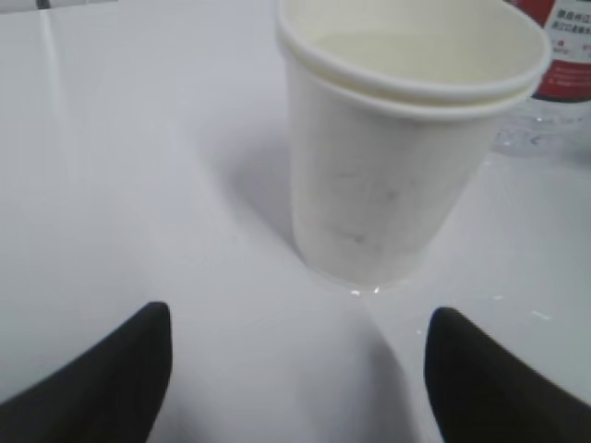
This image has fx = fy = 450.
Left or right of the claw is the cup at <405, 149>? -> right
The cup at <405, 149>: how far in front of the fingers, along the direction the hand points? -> 13 mm
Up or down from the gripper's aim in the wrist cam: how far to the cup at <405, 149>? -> up by 45 mm
